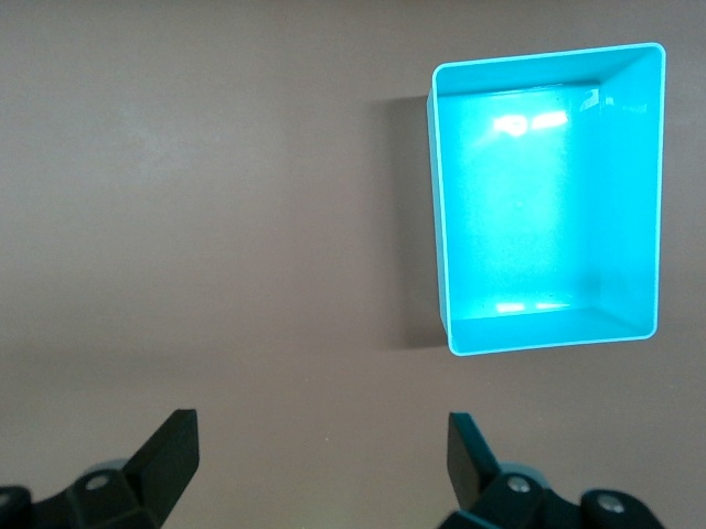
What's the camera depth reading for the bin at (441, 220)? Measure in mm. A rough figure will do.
475 mm
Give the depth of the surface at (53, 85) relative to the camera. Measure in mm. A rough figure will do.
540 mm
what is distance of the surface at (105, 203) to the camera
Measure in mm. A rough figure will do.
565 mm
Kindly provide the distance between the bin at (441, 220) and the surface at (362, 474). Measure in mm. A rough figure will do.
401 mm
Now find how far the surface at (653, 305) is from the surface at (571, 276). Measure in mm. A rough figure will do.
112 mm
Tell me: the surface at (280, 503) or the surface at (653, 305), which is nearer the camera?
the surface at (653, 305)
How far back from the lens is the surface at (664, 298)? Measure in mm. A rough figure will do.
583 mm
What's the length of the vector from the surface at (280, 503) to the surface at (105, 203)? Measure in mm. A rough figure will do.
500 mm
